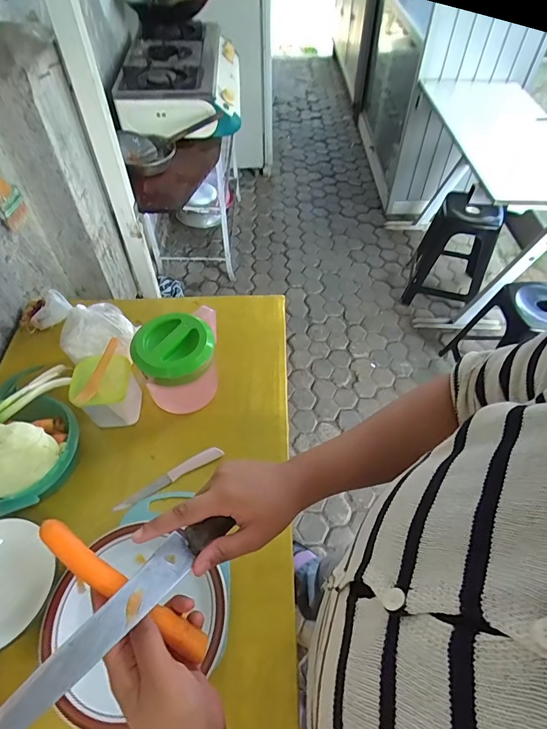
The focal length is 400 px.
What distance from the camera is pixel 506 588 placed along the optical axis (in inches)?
7.42

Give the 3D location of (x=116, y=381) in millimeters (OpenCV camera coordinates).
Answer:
(-266, 30, 685)

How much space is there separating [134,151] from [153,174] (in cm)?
11.0

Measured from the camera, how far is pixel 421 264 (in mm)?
2065

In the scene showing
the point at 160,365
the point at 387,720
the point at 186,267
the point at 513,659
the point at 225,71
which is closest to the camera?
the point at 513,659

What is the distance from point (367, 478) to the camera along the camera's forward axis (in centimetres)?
41.4

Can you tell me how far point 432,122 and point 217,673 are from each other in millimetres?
1884

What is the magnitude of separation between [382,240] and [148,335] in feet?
6.200

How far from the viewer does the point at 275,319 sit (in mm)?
907

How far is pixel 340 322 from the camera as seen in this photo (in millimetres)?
1922

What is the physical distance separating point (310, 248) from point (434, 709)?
85.51 inches

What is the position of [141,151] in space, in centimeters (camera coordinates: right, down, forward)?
(-43.1, -69.6, 132.0)

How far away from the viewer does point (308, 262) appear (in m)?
2.132

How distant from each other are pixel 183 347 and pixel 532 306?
1.217 m

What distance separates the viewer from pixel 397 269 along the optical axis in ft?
7.130

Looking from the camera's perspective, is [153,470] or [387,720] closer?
[387,720]

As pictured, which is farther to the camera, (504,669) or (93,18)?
(93,18)

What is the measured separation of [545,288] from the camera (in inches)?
54.79

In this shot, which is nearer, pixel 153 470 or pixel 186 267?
pixel 153 470

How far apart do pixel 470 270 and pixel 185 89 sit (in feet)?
5.335

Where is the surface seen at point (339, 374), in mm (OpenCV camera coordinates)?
(286, 43, 1742)

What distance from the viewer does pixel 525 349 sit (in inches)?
13.30

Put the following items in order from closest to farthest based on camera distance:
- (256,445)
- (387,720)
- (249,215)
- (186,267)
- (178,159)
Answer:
(387,720)
(256,445)
(178,159)
(186,267)
(249,215)
